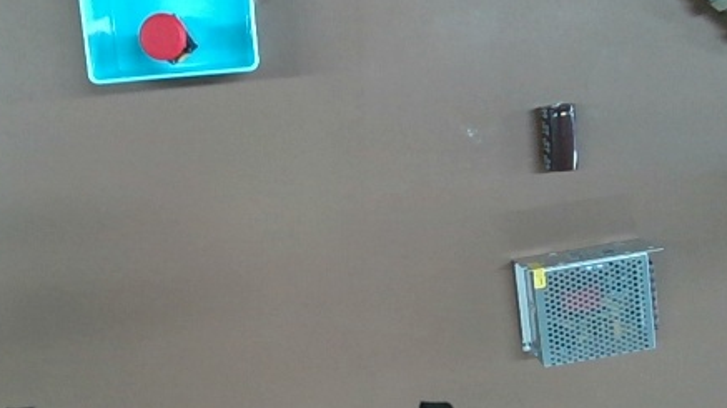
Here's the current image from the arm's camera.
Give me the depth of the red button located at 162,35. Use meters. 0.53
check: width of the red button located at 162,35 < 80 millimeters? Yes
